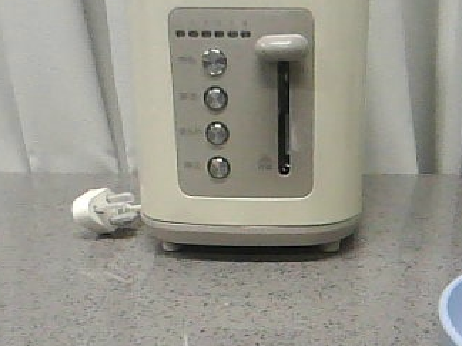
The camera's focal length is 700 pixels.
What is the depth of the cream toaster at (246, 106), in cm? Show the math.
Physical size ≈ 13.9 cm
Edge pixels: (136, 106), (362, 106)
Apparent size = 362 − 136 = 226 px
Distance = focal length × physical size ÷ apparent size = 700 × 13.9 ÷ 226 = 43.1 cm
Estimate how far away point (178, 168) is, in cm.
43.1
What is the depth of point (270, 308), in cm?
38.9
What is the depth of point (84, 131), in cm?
67.8
